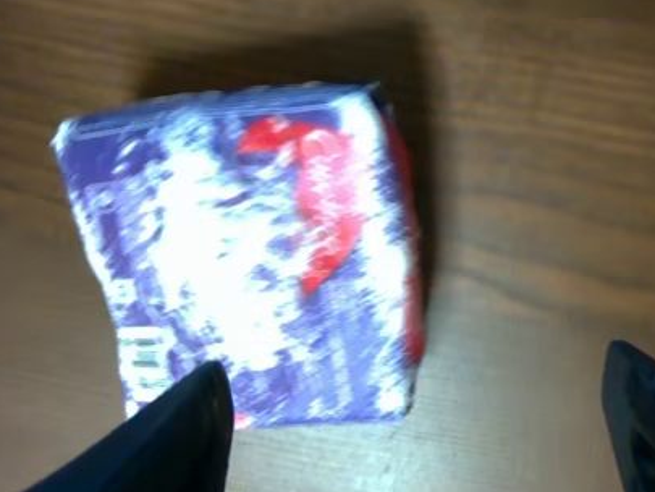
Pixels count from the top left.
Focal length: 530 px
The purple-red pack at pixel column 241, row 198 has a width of 5 in.
